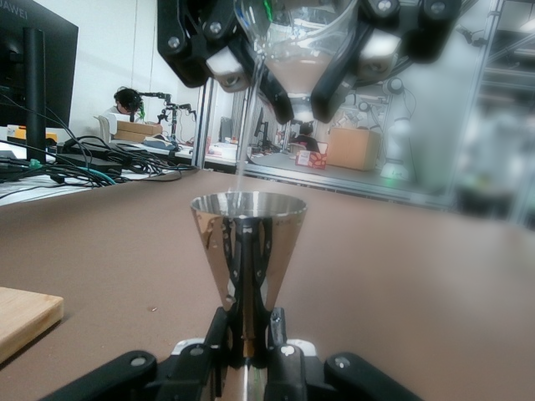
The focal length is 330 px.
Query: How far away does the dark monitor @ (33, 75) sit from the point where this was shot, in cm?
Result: Roughly 76.7 centimeters.
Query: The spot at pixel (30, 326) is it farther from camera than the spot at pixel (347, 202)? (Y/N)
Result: N
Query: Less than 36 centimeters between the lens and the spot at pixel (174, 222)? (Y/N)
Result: N
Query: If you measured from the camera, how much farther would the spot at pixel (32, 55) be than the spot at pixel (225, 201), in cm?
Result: Around 60.4 centimeters, I think.
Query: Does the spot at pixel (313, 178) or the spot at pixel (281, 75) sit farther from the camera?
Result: I think the spot at pixel (313, 178).
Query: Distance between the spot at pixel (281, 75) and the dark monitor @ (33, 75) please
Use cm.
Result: Approximately 83.2 centimeters.
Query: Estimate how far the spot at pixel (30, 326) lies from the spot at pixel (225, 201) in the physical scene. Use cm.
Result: They're about 18.7 centimeters apart.
